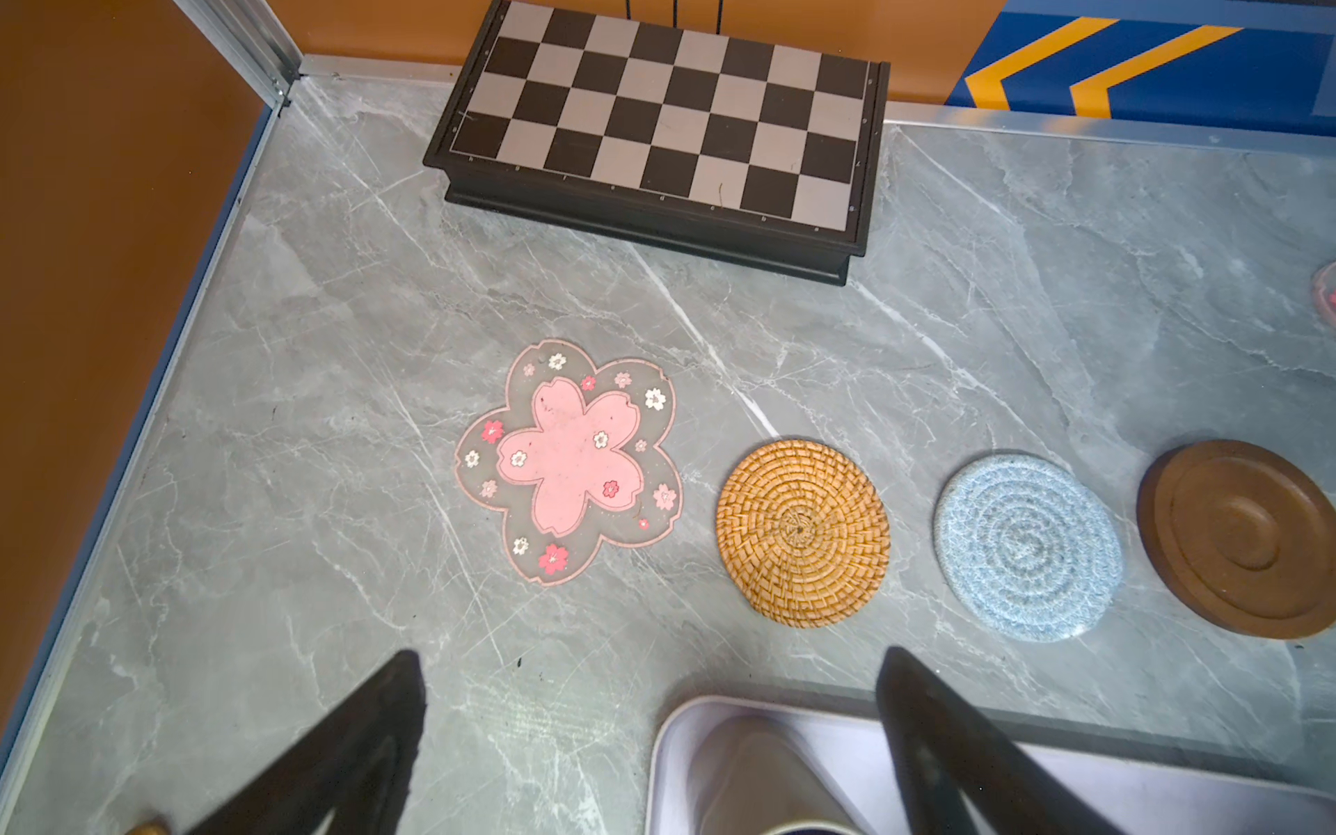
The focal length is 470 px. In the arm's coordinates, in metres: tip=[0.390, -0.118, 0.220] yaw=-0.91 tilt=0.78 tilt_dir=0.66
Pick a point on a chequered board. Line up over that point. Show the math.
Chequered board: pixel (717, 120)
Spot straight below the gripper: (654, 607)
Offset right in the picture ≈ 0.047 m
Offset up in the picture ≈ 0.312 m
Picture right, in the arm's axes = (cos(yaw), sin(yaw)) = (cos(-0.91), sin(-0.91)) = (0.614, -0.790)
Picture up, in the arm's axes = (-sin(yaw), cos(yaw)) = (0.790, 0.614)
Move = offset right · picture right + offset up · picture up = 0.047 · (0.614, -0.790) + 0.312 · (0.790, 0.614) = (0.275, 0.154) m
New position = tip + move = (0.390, -0.118) + (0.275, 0.154) = (0.665, 0.036) m
Length of the move = √(0.275² + 0.154²) = 0.315 m
Lined up to begin with (within 0.02 m)? 0.315 ≥ 0.02, so no
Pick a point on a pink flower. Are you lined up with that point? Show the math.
Pink flower: pixel (554, 558)
Spot straight below the gripper: (654, 607)
Offset right in the picture ≈ -0.063 m
Offset up in the picture ≈ 0.028 m
Picture right, in the arm's axes = (cos(yaw), sin(yaw)) = (cos(-0.91), sin(-0.91)) = (0.614, -0.790)
Picture up, in the arm's axes = (-sin(yaw), cos(yaw)) = (0.790, 0.614)
Move = offset right · picture right + offset up · picture up = -0.063 · (0.614, -0.790) + 0.028 · (0.790, 0.614) = (-0.017, 0.067) m
New position = tip + move = (0.390, -0.118) + (-0.017, 0.067) = (0.373, -0.051) m
Length of the move = √((-0.017)² + 0.067²) = 0.069 m
Lined up (within 0.02 m)? 0.069 ≥ 0.02, so no
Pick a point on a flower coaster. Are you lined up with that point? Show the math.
Flower coaster: pixel (559, 459)
Spot straight below the gripper: (654, 607)
Offset right in the picture ≈ -0.064 m
Offset up in the picture ≈ 0.088 m
Picture right, in the arm's axes = (cos(yaw), sin(yaw)) = (cos(-0.91), sin(-0.91)) = (0.614, -0.790)
Picture up, in the arm's axes = (-sin(yaw), cos(yaw)) = (0.790, 0.614)
Move = offset right · picture right + offset up · picture up = -0.064 · (0.614, -0.790) + 0.088 · (0.790, 0.614) = (0.030, 0.105) m
New position = tip + move = (0.390, -0.118) + (0.030, 0.105) = (0.420, -0.013) m
Length of the move = √(0.030² + 0.105²) = 0.109 m
Lined up (within 0.02 m)? 0.109 ≥ 0.02, so no
